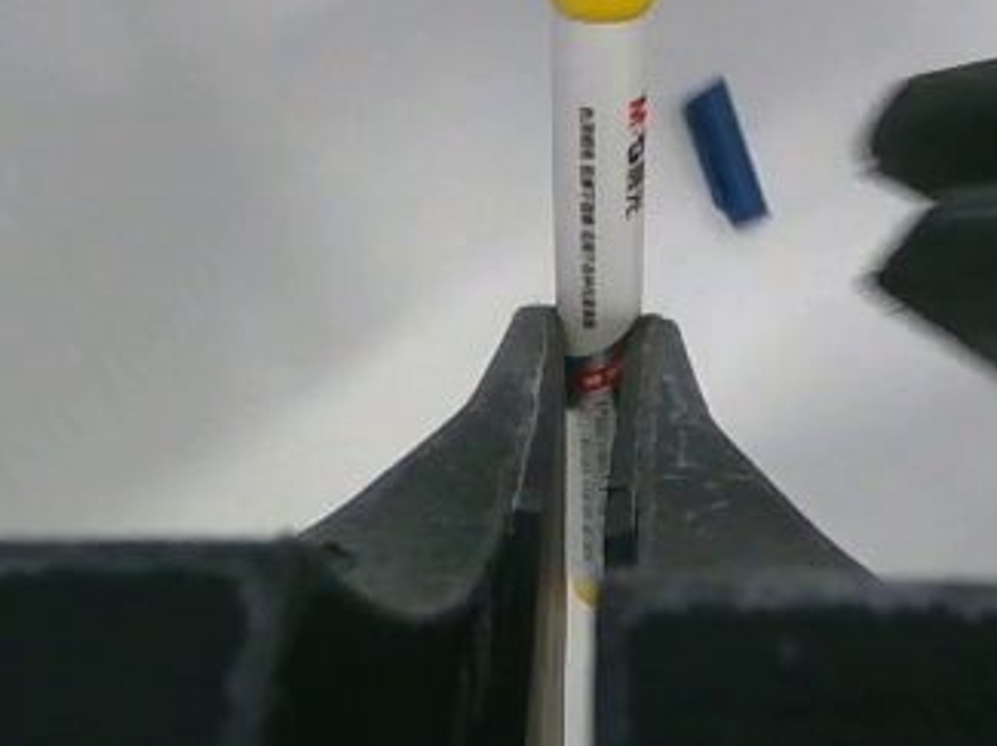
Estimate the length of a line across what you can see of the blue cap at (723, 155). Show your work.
Real size ~ 4.0 cm
Opposite edges: (701, 89), (747, 226)
Size in the image = sqrt((747 - 701)**2 + (226 - 89)**2) = 145 px
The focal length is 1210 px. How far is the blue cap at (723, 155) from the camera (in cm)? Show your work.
Distance from the camera = focal length * real size / size in the image = 1210 * 4.0 / 145 = 33.4 cm
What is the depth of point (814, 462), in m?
0.332
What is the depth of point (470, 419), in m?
0.107
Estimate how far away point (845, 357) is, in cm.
34.9
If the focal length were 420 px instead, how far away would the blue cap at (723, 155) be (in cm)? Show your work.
Distance from the camera = focal length * real size / size in the image = 420 * 4.0 / 145 = 11.6 cm
